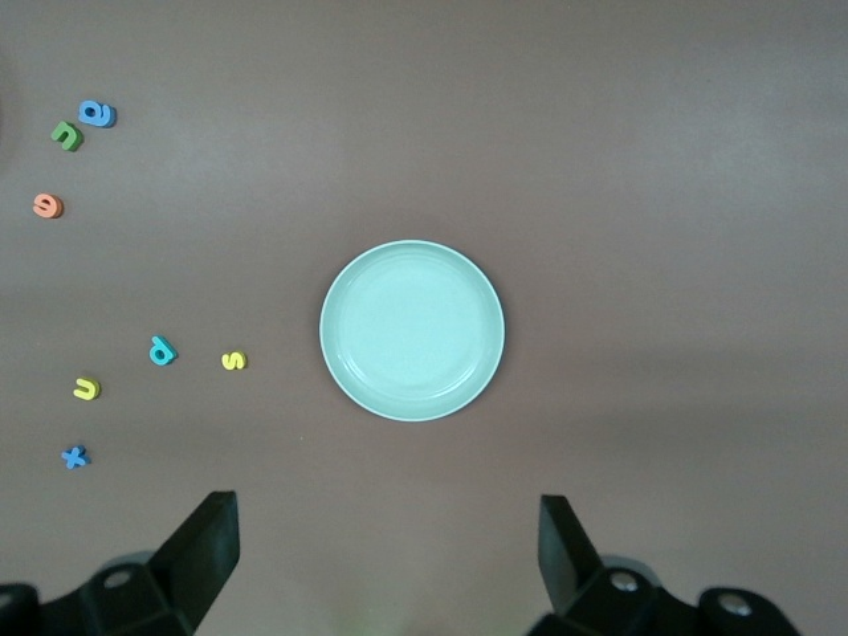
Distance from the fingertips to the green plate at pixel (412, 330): 16.1 in.
